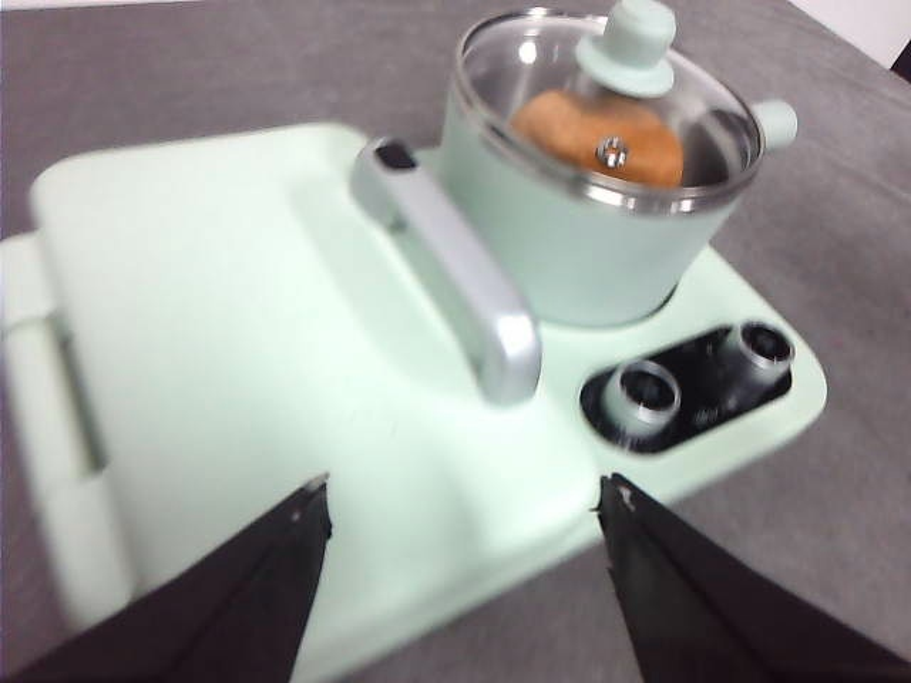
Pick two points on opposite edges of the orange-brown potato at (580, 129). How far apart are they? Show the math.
Actual size ≈ 8.6 cm
Edge pixels: (514, 113), (682, 155)
Size in pixels = √((682 - 514)² + (155 - 113)²) = 173 px
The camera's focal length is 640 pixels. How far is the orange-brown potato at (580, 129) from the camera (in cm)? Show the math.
Distance from the camera = focal length × actual size / size in pixels = 640 × 8.6 / 173 = 31.8 cm
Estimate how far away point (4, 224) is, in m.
0.381
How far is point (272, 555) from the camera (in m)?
0.093
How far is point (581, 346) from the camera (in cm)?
33.6
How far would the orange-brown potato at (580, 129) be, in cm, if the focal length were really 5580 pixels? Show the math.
Distance from the camera = focal length × actual size / size in pixels = 5580 × 8.6 / 173 = 277.4 cm
